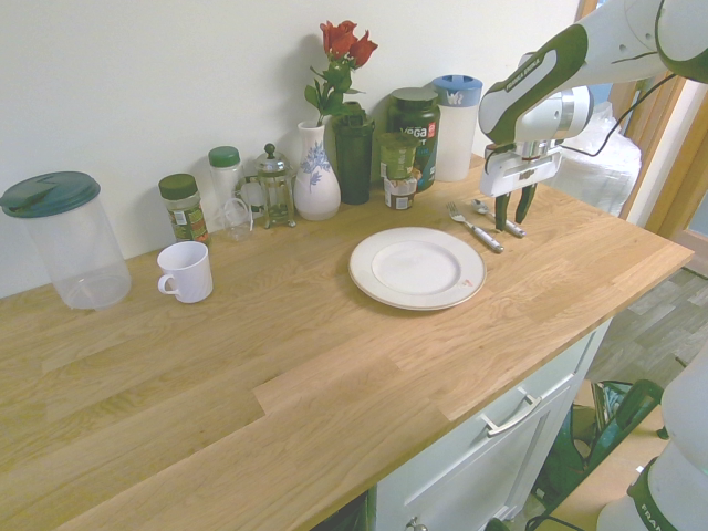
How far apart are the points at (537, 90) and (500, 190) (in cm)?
28.2
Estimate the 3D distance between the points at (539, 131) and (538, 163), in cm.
19.0
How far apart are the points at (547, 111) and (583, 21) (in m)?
0.17
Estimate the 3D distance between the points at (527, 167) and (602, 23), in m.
0.38
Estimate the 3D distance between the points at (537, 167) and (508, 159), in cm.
9.5
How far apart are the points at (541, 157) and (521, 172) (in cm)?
5.7
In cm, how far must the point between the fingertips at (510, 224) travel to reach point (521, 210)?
3.7
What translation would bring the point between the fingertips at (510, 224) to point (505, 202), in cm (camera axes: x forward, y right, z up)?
-6.4, -3.4, 3.7
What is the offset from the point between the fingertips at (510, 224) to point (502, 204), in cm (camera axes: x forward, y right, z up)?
-6.6, -4.0, 3.5
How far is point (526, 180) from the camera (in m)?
0.88
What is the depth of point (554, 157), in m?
0.89
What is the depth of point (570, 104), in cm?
68.5
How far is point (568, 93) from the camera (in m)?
0.69
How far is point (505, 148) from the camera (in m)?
0.82
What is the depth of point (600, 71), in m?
0.53
